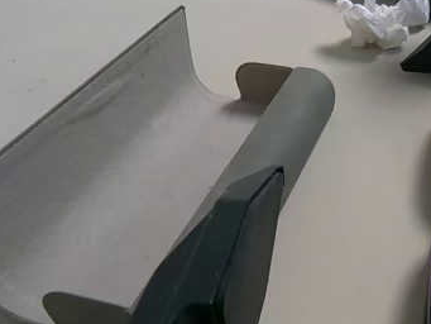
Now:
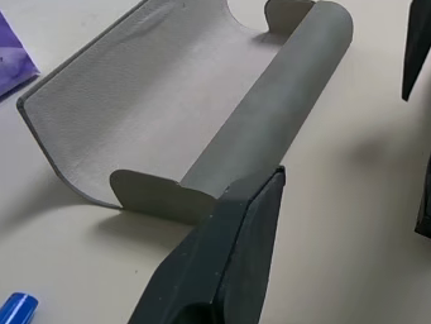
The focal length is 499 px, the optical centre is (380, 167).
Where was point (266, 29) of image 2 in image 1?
[238, 96]
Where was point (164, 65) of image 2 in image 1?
[120, 144]
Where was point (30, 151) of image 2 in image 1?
out of view
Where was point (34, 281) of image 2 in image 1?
out of view
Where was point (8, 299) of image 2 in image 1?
out of view
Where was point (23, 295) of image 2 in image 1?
out of view
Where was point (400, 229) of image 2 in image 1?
out of view
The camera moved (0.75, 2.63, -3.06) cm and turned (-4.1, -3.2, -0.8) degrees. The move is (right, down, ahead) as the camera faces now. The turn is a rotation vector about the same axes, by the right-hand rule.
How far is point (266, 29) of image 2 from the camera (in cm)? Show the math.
Match in image 1: (238, 96)
Lens distortion: small
Without the rotation = (238, 96) rotated by (4.1, 3.2, 0.8) degrees = (267, 59)
Parallax in y = 59 − 29 = 30 px
Pixels from centre = 59 − 167 = -108 px
Depth = (focal length × move down − pixels from centre × move ahead) ÷ parallax = (499 × 2.63 − (-108) × (-3.06)) ÷ 30 = (1312.37 − 330.48) ÷ 30 = 981.89 ÷ 30 = 32.7 cm
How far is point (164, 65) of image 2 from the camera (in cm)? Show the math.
Match in image 1: (120, 144)
Lens distortion: small
Without the rotation = (120, 144) rotated by (4.1, 3.2, 0.8) degrees = (154, 106)
Parallax in y = 106 − 65 = 41 px
Pixels from centre = 106 − 167 = -61 px
Depth = (focal length × move down − pixels from centre × move ahead) ÷ parallax = (499 × 2.63 − (-61) × (-3.06)) ÷ 41 = (1312.37 − 186.66) ÷ 41 = 1125.71 ÷ 41 = 27.5 cm
